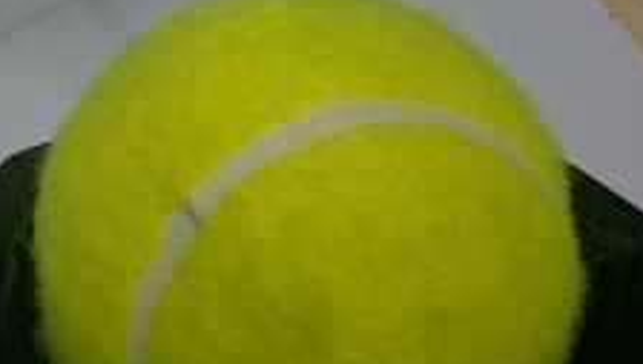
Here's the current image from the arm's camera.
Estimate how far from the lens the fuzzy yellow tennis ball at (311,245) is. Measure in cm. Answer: approx. 5.6 centimeters
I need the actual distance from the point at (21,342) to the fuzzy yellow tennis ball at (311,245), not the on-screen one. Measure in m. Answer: approx. 0.040 meters
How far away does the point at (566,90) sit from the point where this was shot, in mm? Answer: approx. 323 millimeters
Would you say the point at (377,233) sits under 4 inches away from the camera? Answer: yes
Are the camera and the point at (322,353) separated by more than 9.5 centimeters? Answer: no
